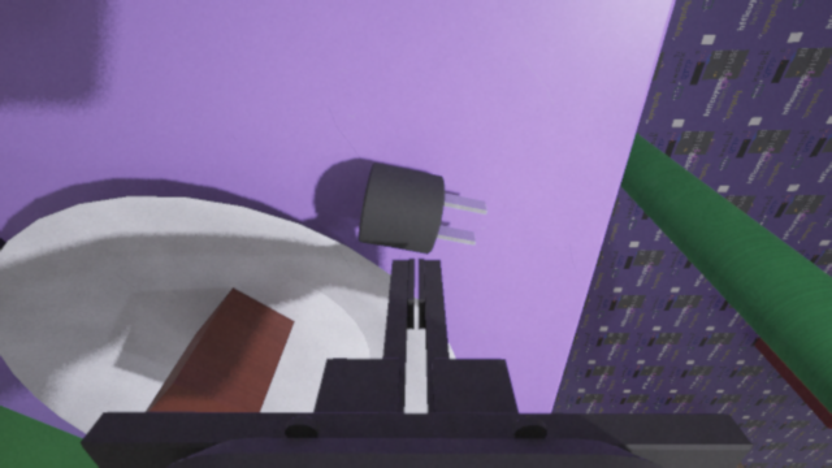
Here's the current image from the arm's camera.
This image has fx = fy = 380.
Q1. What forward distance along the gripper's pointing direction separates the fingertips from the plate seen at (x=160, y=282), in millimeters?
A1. Still 38 mm.

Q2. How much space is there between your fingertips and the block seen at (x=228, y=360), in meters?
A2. That's about 0.08 m.

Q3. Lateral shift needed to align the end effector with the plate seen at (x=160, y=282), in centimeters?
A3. Maybe 11 cm to the left.

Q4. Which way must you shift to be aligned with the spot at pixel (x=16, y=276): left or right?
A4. From what I can see, left.

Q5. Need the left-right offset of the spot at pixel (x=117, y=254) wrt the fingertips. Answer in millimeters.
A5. 112 mm to the left, more or less.

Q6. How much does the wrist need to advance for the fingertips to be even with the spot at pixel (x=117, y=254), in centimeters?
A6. 3 cm more.

